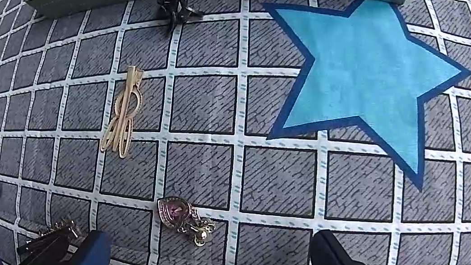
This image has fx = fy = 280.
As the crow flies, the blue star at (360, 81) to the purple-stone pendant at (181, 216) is twelve centimetres.
